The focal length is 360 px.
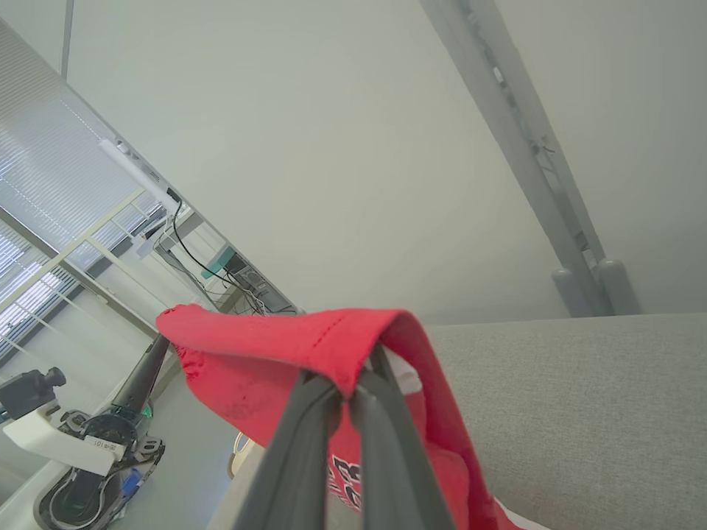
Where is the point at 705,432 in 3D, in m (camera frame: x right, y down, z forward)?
(0.299, 0.142, 0.295)

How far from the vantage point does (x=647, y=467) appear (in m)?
0.299

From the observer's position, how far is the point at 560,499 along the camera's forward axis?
317 mm

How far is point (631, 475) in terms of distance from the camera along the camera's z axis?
30.1cm

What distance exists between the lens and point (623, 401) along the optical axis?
35.4cm

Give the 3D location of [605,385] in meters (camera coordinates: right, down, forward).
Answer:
(0.262, 0.126, 0.375)

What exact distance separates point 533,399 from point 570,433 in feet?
0.183

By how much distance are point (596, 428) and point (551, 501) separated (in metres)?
0.086

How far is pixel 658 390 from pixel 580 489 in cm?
12.3

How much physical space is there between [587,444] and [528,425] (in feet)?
0.200

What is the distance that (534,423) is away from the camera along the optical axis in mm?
393

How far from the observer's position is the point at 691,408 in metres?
0.315

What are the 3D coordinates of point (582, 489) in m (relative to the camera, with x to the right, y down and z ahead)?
(0.207, 0.203, 0.313)

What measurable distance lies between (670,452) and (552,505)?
109 mm

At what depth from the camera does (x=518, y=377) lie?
44.5cm

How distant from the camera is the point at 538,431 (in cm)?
38.3

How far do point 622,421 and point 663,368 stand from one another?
0.215ft

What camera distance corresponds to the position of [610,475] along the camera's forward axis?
1.016ft
